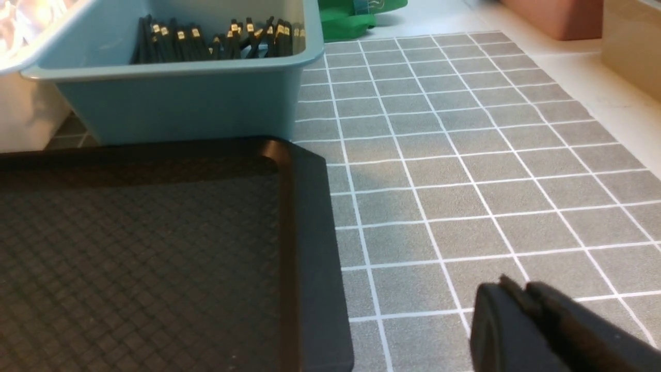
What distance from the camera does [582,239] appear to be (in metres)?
0.34

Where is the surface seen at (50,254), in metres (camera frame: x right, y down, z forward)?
(-0.199, 0.042, 0.324)

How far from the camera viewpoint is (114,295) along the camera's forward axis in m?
0.30

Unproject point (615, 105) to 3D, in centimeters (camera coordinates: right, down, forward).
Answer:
(28.5, -9.3, 48.8)

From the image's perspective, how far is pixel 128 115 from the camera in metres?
0.39

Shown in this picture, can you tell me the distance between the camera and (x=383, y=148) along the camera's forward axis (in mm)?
435

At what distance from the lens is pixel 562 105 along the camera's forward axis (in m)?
0.49

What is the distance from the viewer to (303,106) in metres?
0.50

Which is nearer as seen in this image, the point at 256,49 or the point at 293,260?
the point at 293,260

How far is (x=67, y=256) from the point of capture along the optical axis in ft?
1.06

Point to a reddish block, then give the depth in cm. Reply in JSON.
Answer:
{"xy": [565, 18], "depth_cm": 59.5}

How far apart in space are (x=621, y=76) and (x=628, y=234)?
27.5 centimetres

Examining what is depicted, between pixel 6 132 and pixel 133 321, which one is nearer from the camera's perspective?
pixel 133 321

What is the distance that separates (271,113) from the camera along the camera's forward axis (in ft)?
1.33

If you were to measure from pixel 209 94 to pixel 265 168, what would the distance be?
75 mm

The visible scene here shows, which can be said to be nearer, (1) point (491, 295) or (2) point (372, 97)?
(1) point (491, 295)

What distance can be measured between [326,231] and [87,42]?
0.31m

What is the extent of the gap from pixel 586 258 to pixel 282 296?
20.8 cm
